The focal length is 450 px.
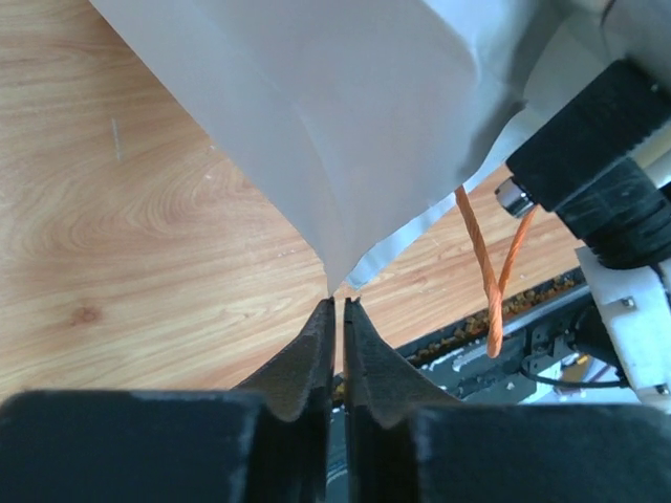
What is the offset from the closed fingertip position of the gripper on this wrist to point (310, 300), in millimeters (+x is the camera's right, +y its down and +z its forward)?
(-20, 18, 198)

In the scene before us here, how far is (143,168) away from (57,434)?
0.255 m

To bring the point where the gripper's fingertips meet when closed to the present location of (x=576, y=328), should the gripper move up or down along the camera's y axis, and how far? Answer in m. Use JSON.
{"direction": "down", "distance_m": 0.074}

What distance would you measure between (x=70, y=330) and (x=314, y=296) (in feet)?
0.530

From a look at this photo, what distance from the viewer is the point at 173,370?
1.005ft

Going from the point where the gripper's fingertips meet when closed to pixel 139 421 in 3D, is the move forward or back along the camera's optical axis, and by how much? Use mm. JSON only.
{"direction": "back", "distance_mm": 116}

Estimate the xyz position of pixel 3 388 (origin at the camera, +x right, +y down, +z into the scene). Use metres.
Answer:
(-0.189, 0.078, 0.257)

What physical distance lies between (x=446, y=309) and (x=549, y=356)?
19.5 cm

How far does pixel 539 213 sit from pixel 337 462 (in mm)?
316

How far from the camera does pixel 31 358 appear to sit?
0.260 m

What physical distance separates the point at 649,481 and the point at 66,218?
27.9cm

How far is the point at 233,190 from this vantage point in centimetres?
29.3

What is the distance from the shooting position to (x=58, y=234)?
0.820ft

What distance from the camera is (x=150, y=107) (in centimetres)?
25.6

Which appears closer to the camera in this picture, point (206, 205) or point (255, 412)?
point (255, 412)

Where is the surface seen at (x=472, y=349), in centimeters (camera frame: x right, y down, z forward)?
(14.2, 10.2, 46.7)

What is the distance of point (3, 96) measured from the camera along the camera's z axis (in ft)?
0.730

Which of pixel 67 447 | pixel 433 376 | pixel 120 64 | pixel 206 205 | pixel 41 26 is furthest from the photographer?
pixel 433 376

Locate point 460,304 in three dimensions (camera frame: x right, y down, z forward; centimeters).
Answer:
(12.1, 5.1, 43.7)

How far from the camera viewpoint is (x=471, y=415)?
0.108 ft

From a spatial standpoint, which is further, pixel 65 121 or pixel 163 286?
pixel 163 286

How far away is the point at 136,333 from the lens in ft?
0.941

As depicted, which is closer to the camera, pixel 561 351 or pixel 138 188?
pixel 138 188

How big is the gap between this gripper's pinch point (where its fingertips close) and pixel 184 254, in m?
0.171

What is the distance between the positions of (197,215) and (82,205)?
64 mm

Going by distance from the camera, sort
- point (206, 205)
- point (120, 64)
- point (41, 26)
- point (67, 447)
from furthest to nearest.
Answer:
point (206, 205), point (120, 64), point (41, 26), point (67, 447)

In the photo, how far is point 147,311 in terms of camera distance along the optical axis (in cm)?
28.7
